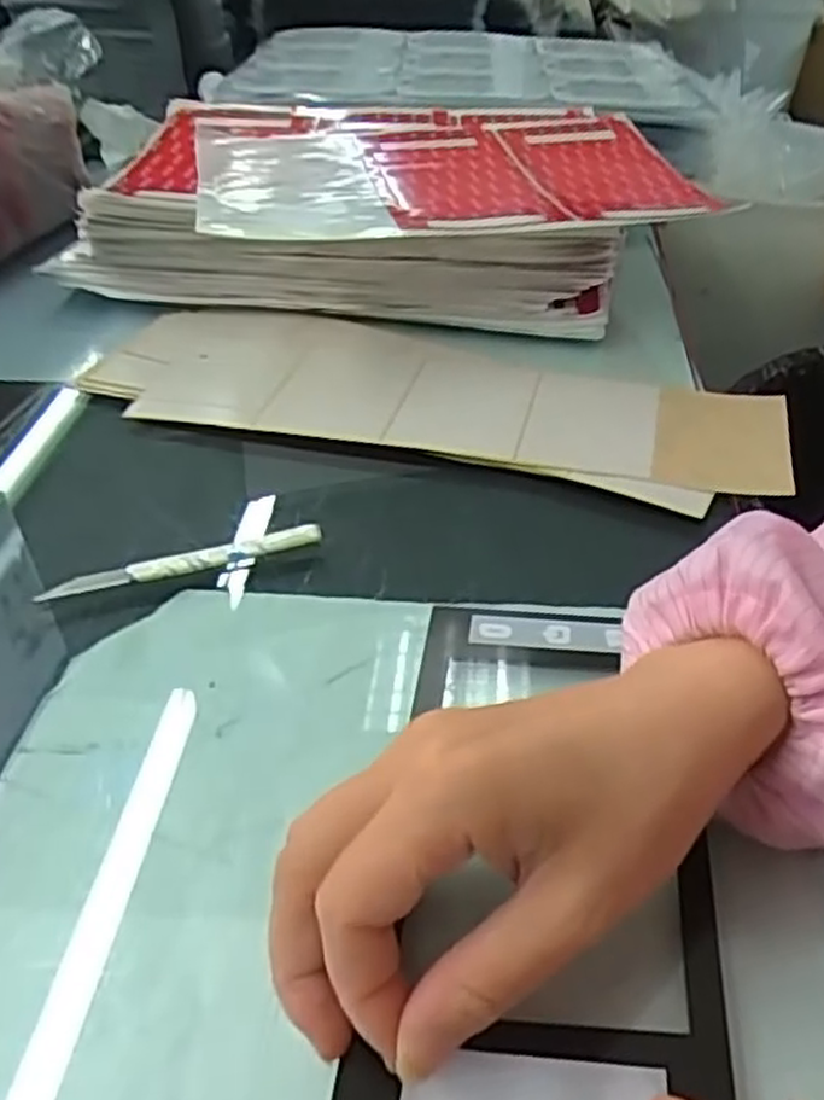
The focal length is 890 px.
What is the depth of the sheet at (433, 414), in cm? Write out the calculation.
Opposite edges: (100, 359), (794, 481)
Physical size across the line of sight ≈ 38.0 cm
Apparent size = √((794 − 100)² + (481 − 359)²) = 705 px
Distance from the camera = focal length × physical size / apparent size = 890 × 38.0 / 705 = 48.0 cm
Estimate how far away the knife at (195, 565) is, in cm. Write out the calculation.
Opposite edges: (33, 598), (321, 534)
Physical size across the line of sight ≈ 12.2 cm
Apparent size = √((321 − 33)² + (598 − 534)²) = 295 px
Distance from the camera = focal length × physical size / apparent size = 890 × 12.2 / 295 = 36.8 cm
